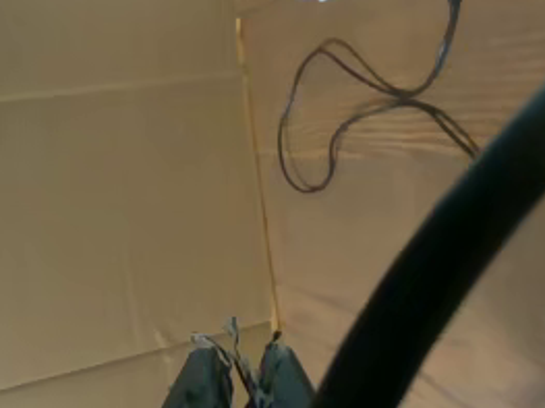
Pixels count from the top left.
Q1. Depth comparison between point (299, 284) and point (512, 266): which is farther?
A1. Point (299, 284).

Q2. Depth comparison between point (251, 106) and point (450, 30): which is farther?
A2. Point (251, 106).

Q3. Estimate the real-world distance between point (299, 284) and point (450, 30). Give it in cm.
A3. 46.6 cm.

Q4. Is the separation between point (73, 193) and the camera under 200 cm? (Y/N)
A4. Y.

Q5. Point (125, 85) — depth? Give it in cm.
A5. 92.3 cm.

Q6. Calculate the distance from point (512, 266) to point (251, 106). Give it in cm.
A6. 51.3 cm.

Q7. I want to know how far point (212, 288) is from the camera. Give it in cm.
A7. 100.3 cm.

